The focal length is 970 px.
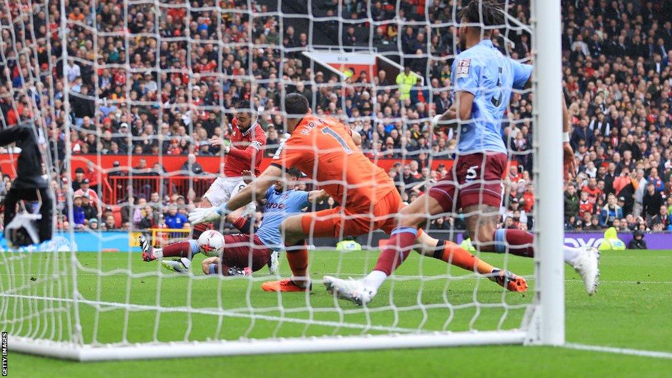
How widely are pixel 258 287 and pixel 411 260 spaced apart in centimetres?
650

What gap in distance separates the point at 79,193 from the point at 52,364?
429 inches

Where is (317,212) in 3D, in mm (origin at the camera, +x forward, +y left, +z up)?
(8094, 157, -201)

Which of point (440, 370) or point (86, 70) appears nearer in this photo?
point (440, 370)

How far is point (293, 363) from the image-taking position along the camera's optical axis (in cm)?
467

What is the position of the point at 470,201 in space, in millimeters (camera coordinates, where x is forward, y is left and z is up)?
(7043, -979, -93)

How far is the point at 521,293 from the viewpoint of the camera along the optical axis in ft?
27.1

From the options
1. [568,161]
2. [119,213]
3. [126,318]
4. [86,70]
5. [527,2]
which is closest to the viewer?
[126,318]

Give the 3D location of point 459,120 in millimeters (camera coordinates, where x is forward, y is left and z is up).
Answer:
(6789, -865, 482)

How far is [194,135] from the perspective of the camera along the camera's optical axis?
1280cm

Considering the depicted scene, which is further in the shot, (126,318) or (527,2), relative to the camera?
(527,2)

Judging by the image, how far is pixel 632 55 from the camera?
2681 cm

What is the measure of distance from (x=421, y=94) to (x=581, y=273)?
589 centimetres

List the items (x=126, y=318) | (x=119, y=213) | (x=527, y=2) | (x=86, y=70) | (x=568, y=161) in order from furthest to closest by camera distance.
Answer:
(x=527, y=2) → (x=119, y=213) → (x=86, y=70) → (x=568, y=161) → (x=126, y=318)

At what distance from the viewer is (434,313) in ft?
22.2

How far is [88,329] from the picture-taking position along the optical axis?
5.87 m

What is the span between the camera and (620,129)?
2333cm

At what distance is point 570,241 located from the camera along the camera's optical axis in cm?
1947

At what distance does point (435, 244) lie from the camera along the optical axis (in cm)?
837

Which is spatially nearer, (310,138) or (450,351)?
(450,351)

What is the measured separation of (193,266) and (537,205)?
28.0 feet

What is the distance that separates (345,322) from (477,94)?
6.76 feet

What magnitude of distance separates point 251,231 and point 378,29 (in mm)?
13288
